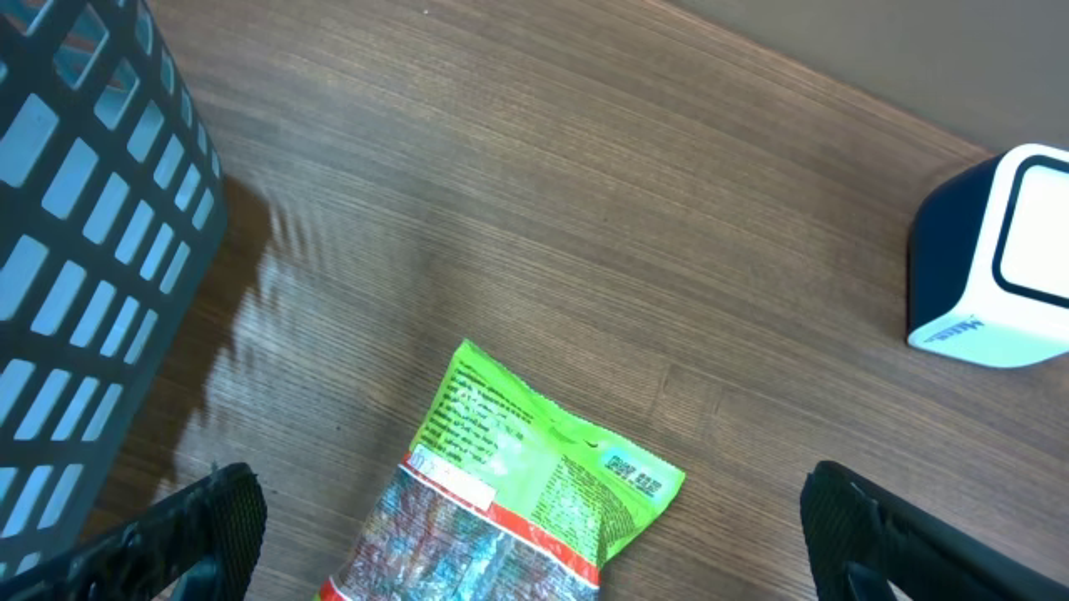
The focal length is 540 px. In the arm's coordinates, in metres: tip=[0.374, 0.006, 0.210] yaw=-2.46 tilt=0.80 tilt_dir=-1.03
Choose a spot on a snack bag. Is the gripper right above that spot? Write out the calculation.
Snack bag: at (525, 493)
Spot straight below the gripper: (477, 490)
Offset right in the picture ≈ 0.024 m
Offset up in the picture ≈ -0.001 m
Picture right, in the arm's axes = (cos(yaw), sin(yaw)) = (cos(-2.46), sin(-2.46)) = (-0.777, -0.630)
Picture up, in the arm's axes = (-sin(yaw), cos(yaw)) = (0.630, -0.777)
Move = offset right * picture right + offset up * picture up = 0.024 * (-0.777, -0.630) + (-0.001) * (0.630, -0.777) = (-0.019, -0.014) m
New position = tip + move = (0.374, 0.006) + (-0.019, -0.014) = (0.355, -0.008) m
Length of the move = sqrt((-0.019)^2 + (-0.014)^2) = 0.024 m
Lined up (within 0.02 m)? 0.024 >= 0.02, so no
